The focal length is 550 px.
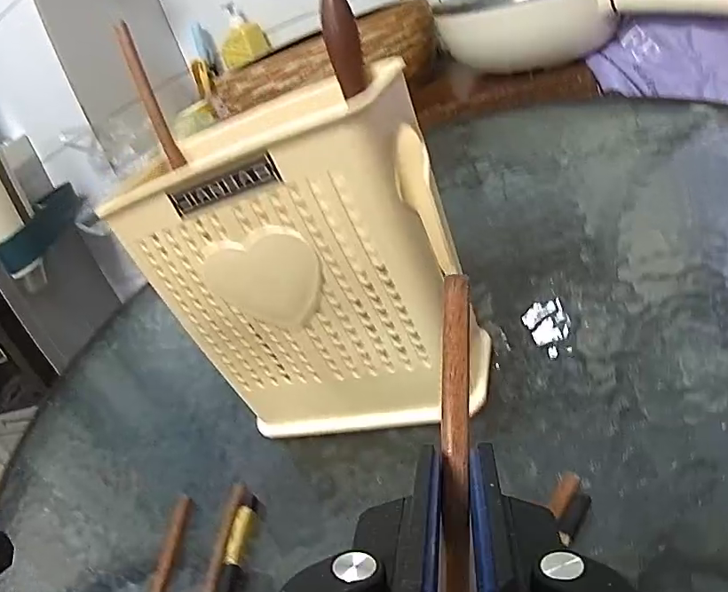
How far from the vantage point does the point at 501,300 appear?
32.1 centimetres

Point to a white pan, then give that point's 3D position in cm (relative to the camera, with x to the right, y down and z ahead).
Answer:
(530, 20), at (20.4, -36.3, 62.6)

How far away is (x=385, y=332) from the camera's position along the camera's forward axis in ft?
0.771

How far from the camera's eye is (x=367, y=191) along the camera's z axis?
0.632 ft

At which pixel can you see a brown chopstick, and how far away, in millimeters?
(453, 385), 122 millimeters

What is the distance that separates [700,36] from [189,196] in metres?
0.647

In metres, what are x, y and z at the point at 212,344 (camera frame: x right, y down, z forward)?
(-0.077, 0.024, 0.268)

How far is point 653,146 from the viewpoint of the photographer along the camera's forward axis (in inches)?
16.05

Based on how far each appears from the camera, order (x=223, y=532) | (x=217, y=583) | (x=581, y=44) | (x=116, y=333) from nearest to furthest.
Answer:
(x=217, y=583) < (x=223, y=532) < (x=116, y=333) < (x=581, y=44)

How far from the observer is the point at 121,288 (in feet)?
3.496

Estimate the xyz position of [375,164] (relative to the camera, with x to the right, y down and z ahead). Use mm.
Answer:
(3, -46, 188)

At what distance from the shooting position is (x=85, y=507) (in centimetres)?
32.2

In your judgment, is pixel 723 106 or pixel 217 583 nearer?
pixel 217 583

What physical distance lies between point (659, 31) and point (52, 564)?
0.841m

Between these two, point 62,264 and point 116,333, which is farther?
point 62,264

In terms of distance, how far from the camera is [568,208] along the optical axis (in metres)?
0.377

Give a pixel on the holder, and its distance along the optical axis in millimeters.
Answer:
(299, 296), 230 millimeters

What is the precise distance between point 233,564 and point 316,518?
0.047 meters

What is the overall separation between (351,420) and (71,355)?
33.30 inches

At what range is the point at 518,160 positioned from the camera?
484 mm
